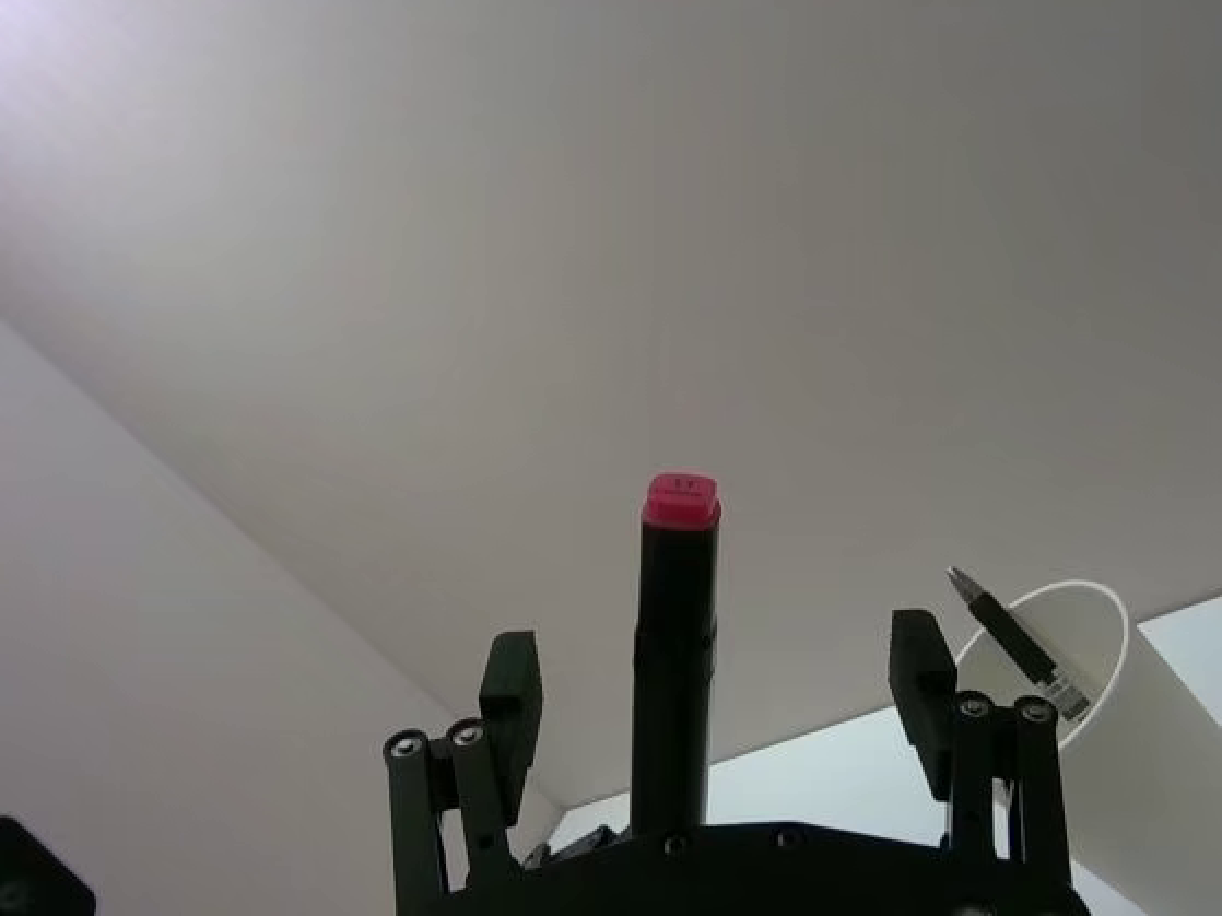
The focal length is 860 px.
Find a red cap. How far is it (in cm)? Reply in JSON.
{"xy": [683, 501], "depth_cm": 15.6}
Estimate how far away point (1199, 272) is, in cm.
35.6
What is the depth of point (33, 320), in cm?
81.8
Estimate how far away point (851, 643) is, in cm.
59.1
